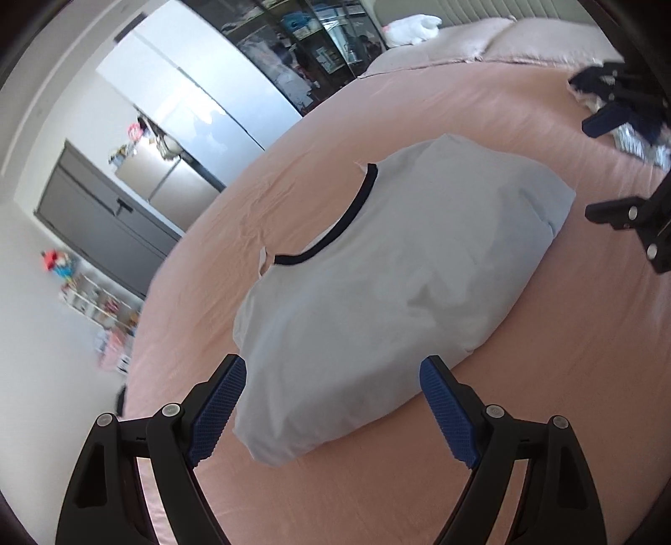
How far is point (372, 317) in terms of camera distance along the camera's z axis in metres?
0.20

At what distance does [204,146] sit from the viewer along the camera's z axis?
147.3 centimetres

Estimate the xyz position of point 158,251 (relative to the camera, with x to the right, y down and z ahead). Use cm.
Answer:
(-175.8, -36.4, 218.2)

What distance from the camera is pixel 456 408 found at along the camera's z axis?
75mm

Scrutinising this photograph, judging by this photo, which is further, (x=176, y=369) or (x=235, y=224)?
(x=235, y=224)

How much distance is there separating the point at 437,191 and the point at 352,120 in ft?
1.72

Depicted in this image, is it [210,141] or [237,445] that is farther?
[210,141]

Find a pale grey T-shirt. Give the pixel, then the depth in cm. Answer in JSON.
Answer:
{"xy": [389, 268], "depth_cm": 22.5}

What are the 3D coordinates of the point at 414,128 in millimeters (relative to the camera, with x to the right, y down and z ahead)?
(149, -291, 393)

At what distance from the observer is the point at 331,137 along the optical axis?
0.60m

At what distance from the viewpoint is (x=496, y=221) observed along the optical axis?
16.9 cm

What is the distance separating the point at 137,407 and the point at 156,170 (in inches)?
68.05

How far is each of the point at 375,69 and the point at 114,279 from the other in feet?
9.79

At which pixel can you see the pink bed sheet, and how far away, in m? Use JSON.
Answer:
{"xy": [545, 377], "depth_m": 0.125}

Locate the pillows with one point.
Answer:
[524,37]

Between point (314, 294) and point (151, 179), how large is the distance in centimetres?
198.6

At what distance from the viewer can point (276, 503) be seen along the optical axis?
17.6 cm

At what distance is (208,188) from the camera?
170.1cm

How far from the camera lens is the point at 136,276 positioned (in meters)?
2.21

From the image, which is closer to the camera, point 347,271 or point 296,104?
point 347,271
